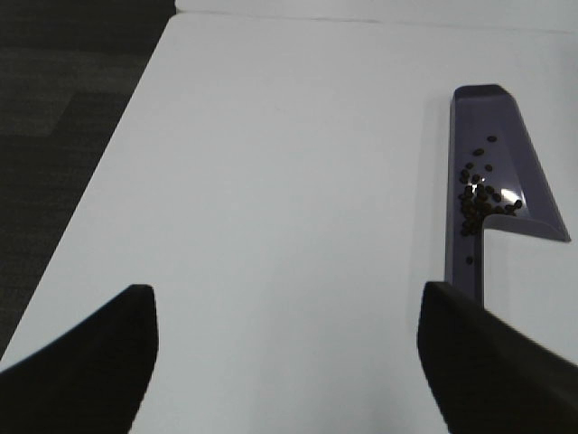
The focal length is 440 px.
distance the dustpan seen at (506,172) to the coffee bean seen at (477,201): 6 centimeters
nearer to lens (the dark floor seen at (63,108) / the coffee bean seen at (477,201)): the coffee bean
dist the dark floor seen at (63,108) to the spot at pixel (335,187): 147 centimeters
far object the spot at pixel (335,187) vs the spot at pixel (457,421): the spot at pixel (335,187)
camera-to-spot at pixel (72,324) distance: 38 centimeters
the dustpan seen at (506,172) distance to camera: 48 centimeters
